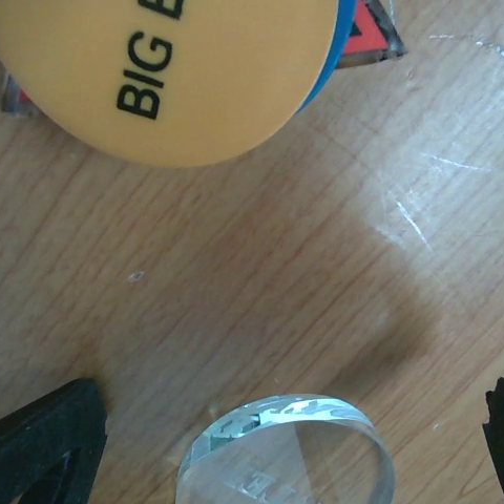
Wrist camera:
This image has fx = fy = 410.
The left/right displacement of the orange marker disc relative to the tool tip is 2 centimetres to the left.
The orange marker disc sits 6 centimetres from the camera.
